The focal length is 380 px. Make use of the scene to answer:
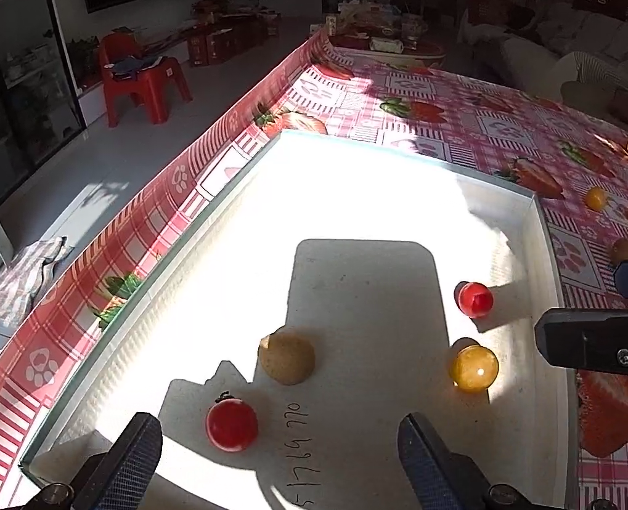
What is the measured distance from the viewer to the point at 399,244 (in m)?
0.242

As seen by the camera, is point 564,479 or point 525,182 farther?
point 525,182

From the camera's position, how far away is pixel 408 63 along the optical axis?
1.612 meters

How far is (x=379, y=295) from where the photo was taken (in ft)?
0.684

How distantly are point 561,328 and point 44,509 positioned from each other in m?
0.144

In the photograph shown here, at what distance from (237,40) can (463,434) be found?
3531mm

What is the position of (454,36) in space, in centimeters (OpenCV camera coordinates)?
(160.9, -252.7, 359.6)

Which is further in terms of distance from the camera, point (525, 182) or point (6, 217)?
point (6, 217)

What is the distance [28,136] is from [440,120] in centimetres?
180.0

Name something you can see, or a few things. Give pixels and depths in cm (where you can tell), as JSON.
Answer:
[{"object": "glossy yellow tomato", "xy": [474, 369], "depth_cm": 15.8}, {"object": "white tray", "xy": [542, 240], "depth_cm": 22.1}, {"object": "dark stem", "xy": [225, 396]}]

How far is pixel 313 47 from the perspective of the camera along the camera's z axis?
529 millimetres

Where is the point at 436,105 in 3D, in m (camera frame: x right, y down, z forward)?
(0.167, -0.207, 0.472)

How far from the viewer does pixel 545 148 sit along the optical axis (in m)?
0.413

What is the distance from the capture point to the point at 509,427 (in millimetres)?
152

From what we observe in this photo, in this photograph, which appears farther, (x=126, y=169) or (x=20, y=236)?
(x=126, y=169)

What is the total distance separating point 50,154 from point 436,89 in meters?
1.806

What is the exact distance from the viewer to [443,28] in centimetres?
397.5

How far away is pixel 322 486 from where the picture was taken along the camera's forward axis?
131 mm
